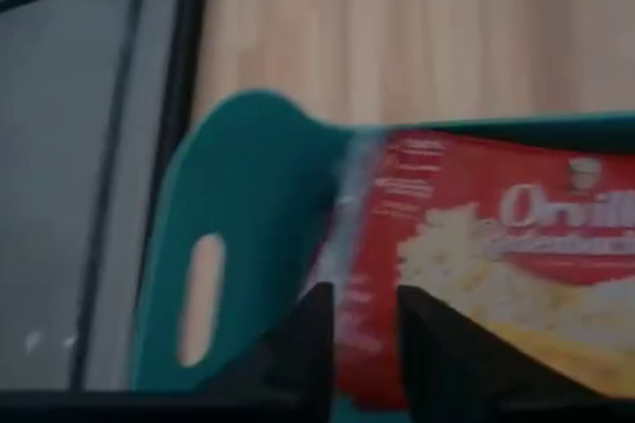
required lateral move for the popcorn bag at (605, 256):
right
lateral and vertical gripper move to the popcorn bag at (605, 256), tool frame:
right by 10cm / down by 2cm
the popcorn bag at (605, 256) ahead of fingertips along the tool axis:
8cm
